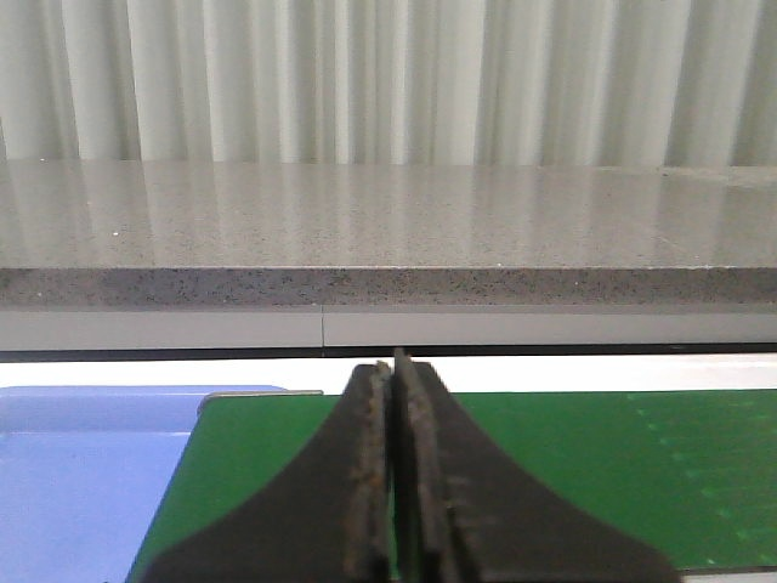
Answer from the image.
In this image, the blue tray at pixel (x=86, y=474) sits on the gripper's left.
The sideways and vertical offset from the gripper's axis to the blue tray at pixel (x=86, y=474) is 0.205 m left and 0.208 m down.
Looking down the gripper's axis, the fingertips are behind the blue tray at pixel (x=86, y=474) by 0.246 m.
